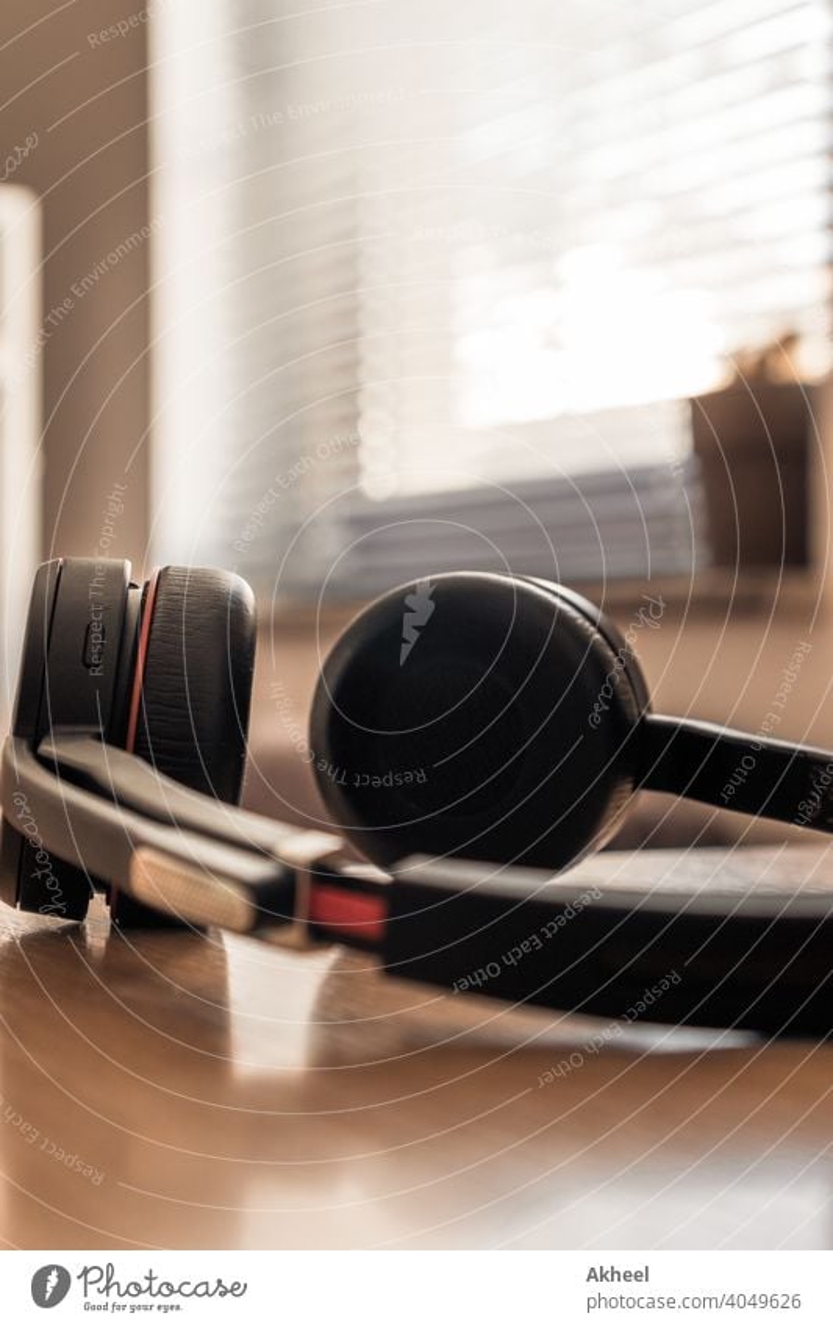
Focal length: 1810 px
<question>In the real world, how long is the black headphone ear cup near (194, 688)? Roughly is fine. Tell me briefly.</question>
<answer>Judging from the image, the black headphone ear cup near (194, 688) is about 68 mm long.</answer>
